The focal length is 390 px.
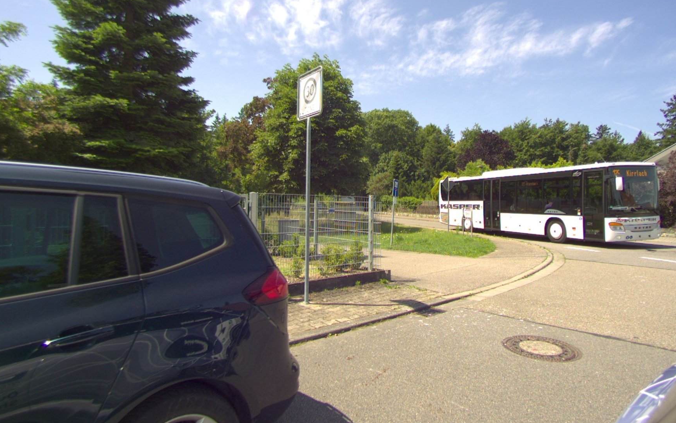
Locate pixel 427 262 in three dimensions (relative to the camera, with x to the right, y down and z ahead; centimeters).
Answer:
(243, 131, 1042)

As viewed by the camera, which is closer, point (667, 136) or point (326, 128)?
point (326, 128)

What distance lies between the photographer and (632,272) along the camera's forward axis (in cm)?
854

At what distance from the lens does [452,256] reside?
1175cm

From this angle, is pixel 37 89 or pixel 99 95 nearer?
pixel 37 89

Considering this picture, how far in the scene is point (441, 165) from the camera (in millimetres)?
75131

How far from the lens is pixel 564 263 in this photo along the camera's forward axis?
991 centimetres

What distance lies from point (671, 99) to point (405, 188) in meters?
62.5

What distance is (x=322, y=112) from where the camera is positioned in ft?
18.1

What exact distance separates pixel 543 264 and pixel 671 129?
86935 millimetres

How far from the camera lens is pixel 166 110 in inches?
468

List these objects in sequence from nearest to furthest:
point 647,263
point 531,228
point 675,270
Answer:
1. point 675,270
2. point 647,263
3. point 531,228

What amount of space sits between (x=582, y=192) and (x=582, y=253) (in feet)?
13.5

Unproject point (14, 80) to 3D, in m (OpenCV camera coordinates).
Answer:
(-6.73, -2.62, 8.07)

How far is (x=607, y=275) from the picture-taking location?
829 cm

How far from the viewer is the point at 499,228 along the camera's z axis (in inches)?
766

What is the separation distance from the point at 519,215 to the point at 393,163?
40521 millimetres

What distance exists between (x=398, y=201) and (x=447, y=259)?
4129cm

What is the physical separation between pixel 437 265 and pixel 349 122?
1328 cm

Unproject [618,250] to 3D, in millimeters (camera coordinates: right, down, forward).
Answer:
(9431, 1232, 12890)

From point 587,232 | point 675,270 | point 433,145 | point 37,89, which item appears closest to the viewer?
point 37,89

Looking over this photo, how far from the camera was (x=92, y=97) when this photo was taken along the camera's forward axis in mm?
9533
